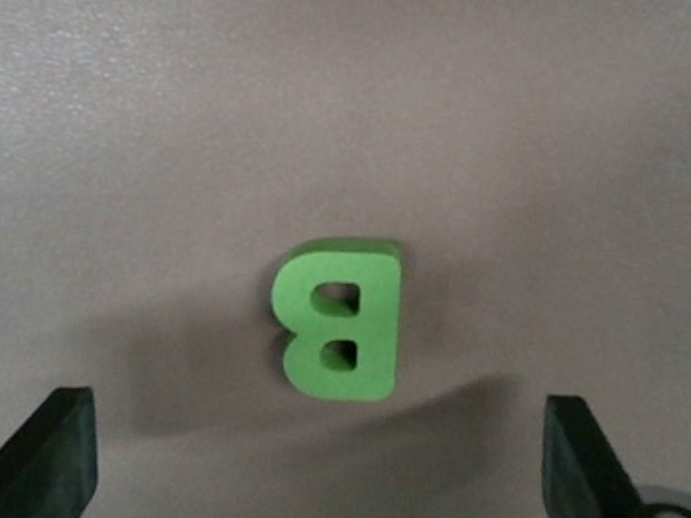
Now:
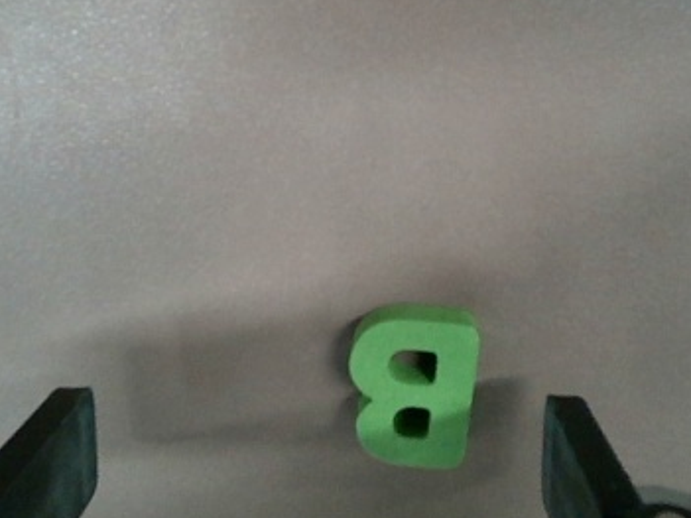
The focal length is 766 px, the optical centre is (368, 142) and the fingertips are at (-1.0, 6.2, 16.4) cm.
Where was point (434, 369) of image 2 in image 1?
[357, 300]
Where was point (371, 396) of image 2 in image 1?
[295, 331]
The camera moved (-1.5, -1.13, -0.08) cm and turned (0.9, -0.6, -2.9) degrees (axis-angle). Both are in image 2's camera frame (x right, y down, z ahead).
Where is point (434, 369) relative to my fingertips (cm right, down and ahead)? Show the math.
In image 1: (357, 300)
Lens distortion: small
With the camera's turn undone = (357, 300) rotated by (-0.9, 0.6, 2.9) degrees = (357, 312)
Disparity in x = 357 - 434 = -77 px
Pixels from centre = 357 - 368 = -11 px
Depth = (focal length * move right - pixels from centre * move ahead) / disparity = (766 * (-1.5) - (-11) * (-0.08)) / (-77) = (-1149 - 0.88) / (-77) = -1149.88 / (-77) = 14.9 cm
Right of the camera = (x - centre x) * depth / focal length = (434 - 368) * 14.9 / 766 = 1.3 cm
Down from the camera = (y - centre y) * depth / focal length = (369 - 142) * 14.9 / 766 = 4.4 cm
From the fingertips = (right, down, depth) - fingertips = (1.3, 4.4, 14.9) - (-1.0, 6.2, 16.4) = (2.3, -1.8, -1.5) cm
Between the fingers? no
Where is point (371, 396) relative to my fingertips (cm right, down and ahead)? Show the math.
In image 1: (295, 331)
Lens distortion: small
With the camera's turn undone = (295, 331) rotated by (-0.9, 0.6, 2.9) degrees = (293, 340)
Disparity in x = 293 - 371 = -78 px
Pixels from centre = 293 - 368 = -75 px
Depth = (focal length * move right - pixels from centre * move ahead) / disparity = (766 * (-1.5) - (-75) * (-0.08)) / (-78) = (-1149 - 6) / (-78) = -1155 / (-78) = 14.8 cm
Right of the camera = (x - centre x) * depth / focal length = (371 - 368) * 14.8 / 766 = 0.1 cm
Down from the camera = (y - centre y) * depth / focal length = (396 - 142) * 14.8 / 766 = 4.9 cm
From the fingertips = (right, down, depth) - fingertips = (0.1, 4.9, 14.8) - (-1.0, 6.2, 16.4) = (1.1, -1.3, -1.6) cm
Between the fingers? maybe
